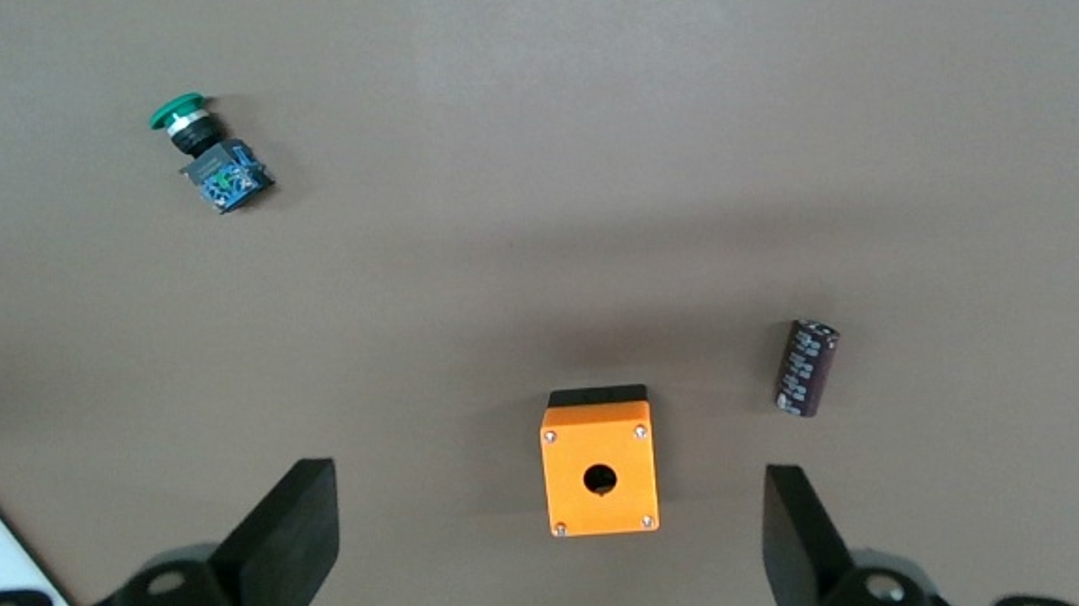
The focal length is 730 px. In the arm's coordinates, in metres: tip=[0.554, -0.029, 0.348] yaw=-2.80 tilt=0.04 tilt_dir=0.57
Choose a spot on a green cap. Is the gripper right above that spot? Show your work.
Green cap: at (189, 102)
Spot straight below the gripper: (602, 240)
Offset right in the image: about -0.272 m
Offset up in the image: about 0.098 m
Image right, in the arm's axes = (cos(yaw), sin(yaw)) = (cos(-2.80), sin(-2.80)) = (-0.942, -0.335)
Image up, in the arm's axes = (-sin(yaw), cos(yaw)) = (0.335, -0.942)
Move = offset right * image right + offset up * image up = -0.272 * (-0.942, -0.335) + 0.098 * (0.335, -0.942) = (0.289, -0.001) m
Goal = tip + move = (0.554, -0.029) + (0.289, -0.001) = (0.843, -0.030) m
Distance to move = sqrt(0.289^2 + (-0.001)^2) = 0.289 m
Lined up (within 0.02 m)? 0.289 >= 0.02, so no
